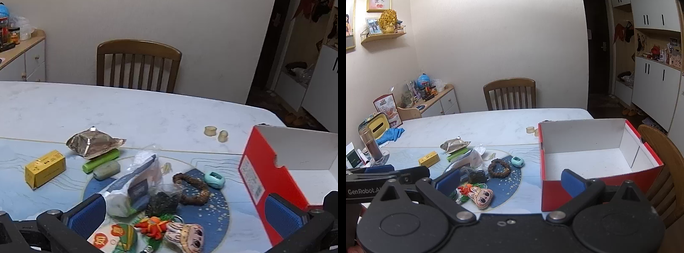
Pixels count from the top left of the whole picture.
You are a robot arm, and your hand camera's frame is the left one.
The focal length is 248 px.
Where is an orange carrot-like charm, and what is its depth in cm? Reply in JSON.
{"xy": [152, 225], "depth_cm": 33.3}
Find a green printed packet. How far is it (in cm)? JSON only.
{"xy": [119, 243], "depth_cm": 27.4}
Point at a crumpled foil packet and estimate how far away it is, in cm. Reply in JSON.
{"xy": [94, 143], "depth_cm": 43.2}
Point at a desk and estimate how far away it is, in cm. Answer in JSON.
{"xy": [6, 114], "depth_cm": 51.1}
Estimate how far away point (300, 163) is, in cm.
54.0
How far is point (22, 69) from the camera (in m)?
0.905
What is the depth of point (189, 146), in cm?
55.6
